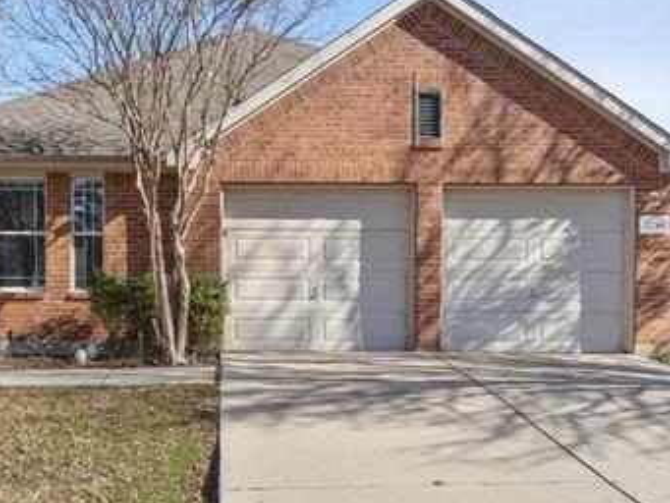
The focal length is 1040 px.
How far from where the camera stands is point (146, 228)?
13498mm

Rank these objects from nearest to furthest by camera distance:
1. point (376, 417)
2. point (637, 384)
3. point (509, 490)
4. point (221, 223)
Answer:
point (509, 490), point (376, 417), point (637, 384), point (221, 223)

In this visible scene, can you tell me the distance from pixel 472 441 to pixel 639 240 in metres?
6.84

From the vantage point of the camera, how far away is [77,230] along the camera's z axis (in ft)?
44.6

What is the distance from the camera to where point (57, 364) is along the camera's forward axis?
498 inches

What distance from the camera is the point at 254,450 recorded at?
7.57m

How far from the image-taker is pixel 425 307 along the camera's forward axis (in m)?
13.6

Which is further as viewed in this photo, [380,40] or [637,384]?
[380,40]

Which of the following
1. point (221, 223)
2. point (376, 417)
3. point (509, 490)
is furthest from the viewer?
point (221, 223)

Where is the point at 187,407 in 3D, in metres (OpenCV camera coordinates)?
(-1.33, 1.41, 9.45)

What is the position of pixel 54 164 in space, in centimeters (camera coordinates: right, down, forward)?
(-366, -113, 1330)

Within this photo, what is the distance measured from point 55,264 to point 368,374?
4.68 m

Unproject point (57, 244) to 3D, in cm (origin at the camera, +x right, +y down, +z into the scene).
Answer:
(-364, -8, 1349)

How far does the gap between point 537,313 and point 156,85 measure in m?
5.74

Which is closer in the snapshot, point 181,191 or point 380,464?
point 380,464

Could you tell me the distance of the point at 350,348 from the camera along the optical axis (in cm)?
1363

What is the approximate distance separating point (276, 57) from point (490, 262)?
472 centimetres

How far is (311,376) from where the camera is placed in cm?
1114

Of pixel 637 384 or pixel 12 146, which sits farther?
pixel 12 146

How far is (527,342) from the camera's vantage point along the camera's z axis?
45.7 ft

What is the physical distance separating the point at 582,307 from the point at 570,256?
2.22 feet

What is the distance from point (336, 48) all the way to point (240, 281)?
10.7 feet

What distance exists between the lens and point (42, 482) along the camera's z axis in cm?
668
